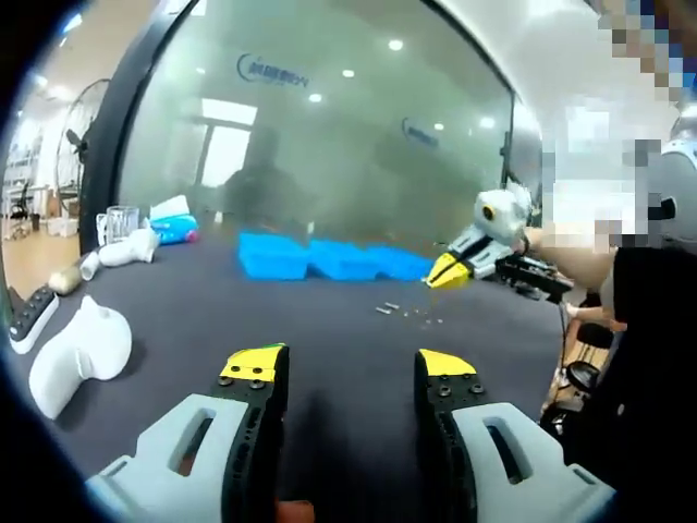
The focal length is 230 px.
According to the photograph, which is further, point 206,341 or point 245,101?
point 245,101

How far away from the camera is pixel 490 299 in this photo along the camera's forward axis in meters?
0.542

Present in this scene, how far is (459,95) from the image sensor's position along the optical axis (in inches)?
35.94

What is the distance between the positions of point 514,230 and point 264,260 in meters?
0.404

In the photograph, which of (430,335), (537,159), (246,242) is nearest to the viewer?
(430,335)

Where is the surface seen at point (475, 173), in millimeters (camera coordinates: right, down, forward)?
(668, -463, 1109)

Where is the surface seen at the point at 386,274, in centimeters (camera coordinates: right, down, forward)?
(8.0, 4.5, 60.6)

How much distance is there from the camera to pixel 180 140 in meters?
0.443

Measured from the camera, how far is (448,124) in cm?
92.4

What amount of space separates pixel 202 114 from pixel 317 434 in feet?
2.441

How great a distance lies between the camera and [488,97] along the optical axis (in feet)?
3.437

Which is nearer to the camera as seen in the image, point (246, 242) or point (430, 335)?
point (430, 335)

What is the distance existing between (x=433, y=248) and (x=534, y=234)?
0.720m

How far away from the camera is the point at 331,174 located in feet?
2.336

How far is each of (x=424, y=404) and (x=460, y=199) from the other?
3.866 feet

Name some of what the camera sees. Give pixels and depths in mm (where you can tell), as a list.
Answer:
- clear cup (120, 222)
- large glass wall (328, 120)
- dark table (328, 338): 262 mm

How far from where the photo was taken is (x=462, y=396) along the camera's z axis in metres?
0.064

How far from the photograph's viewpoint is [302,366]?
198mm
